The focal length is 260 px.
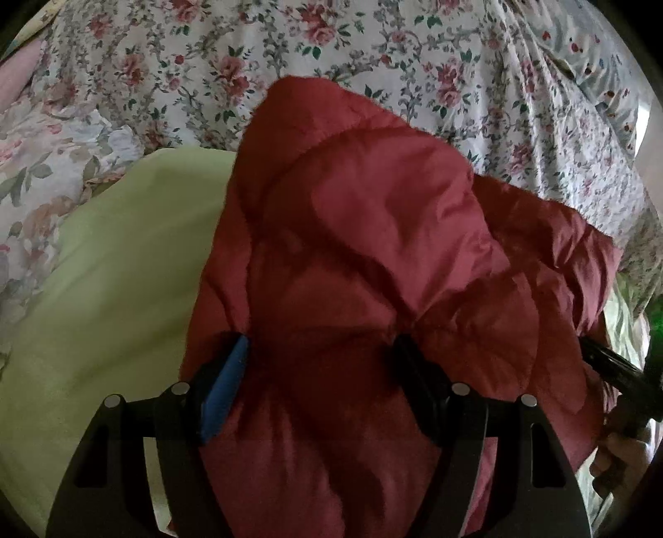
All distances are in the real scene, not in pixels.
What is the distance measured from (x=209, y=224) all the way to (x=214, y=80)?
162mm

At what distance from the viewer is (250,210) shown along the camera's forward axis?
12.0 centimetres

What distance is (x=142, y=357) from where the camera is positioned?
0.153m

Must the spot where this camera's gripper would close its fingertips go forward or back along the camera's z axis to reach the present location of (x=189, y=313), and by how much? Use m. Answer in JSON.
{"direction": "forward", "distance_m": 0.048}

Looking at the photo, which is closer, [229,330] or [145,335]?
[229,330]

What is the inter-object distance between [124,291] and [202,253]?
7.9 cm

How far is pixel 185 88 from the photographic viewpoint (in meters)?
0.200

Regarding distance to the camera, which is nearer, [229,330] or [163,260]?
[229,330]

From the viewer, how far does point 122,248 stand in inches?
7.38

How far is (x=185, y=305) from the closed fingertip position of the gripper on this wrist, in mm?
116

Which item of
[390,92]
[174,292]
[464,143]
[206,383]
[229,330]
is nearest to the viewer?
[206,383]

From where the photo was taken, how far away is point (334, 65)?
19.0cm

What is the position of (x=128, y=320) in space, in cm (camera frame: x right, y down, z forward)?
(-15.5, 4.0, 16.2)

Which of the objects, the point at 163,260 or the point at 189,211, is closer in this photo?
the point at 163,260

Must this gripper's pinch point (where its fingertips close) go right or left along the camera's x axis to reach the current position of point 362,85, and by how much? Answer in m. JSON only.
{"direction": "right", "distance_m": 0.043}

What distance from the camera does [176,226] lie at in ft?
0.677

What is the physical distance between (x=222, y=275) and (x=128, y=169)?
26.0cm

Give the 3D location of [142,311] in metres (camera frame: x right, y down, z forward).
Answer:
(-0.143, 0.032, 0.169)

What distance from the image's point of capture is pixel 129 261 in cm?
18.4

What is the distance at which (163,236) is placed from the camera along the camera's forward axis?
0.655ft

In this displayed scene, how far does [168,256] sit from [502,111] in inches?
15.12

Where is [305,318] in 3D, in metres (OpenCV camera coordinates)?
(-0.006, 0.020, 0.109)

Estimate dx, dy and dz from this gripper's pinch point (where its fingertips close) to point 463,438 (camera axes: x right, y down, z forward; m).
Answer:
(0.039, 0.010, -0.081)

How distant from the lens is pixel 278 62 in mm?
187

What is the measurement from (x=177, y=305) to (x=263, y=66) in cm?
23.9

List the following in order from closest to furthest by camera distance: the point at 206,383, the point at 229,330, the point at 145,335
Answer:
the point at 206,383, the point at 229,330, the point at 145,335

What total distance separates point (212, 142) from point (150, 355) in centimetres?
24.2
